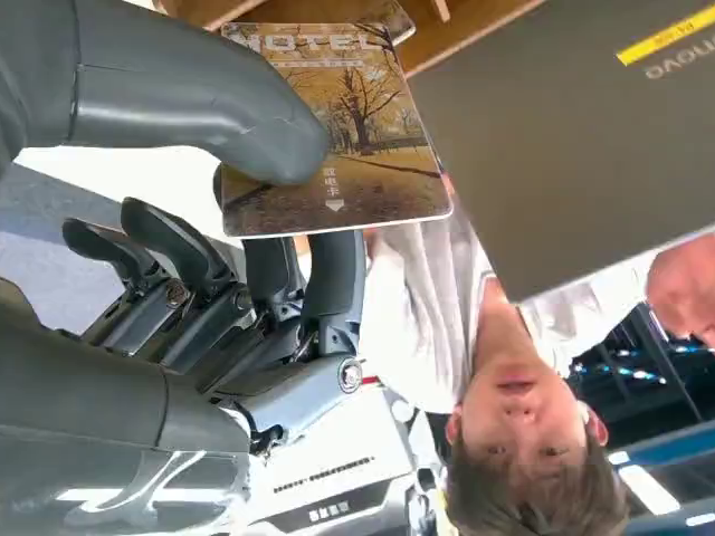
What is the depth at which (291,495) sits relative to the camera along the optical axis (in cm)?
572.3

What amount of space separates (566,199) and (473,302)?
0.356 m

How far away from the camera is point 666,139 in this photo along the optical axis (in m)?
0.330

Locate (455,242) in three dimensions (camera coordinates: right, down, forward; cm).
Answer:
(13.7, -3.5, 70.0)

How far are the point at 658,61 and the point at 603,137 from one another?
0.067m

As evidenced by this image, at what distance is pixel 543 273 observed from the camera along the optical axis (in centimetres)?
32.4

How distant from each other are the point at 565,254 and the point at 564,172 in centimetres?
6.2

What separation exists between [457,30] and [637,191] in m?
0.181

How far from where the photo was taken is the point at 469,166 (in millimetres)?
372

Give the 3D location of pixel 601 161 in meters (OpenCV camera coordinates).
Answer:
(0.164, -0.072, 0.340)

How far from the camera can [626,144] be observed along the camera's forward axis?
33.8 centimetres

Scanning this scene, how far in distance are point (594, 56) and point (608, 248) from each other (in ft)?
0.503

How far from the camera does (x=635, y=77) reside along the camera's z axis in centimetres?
35.2

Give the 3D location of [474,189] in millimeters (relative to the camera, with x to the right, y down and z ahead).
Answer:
(85, -58, 365)

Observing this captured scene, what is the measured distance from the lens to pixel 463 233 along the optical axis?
704 mm

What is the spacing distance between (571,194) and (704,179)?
73mm

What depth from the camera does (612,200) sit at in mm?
327

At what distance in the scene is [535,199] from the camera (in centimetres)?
34.6
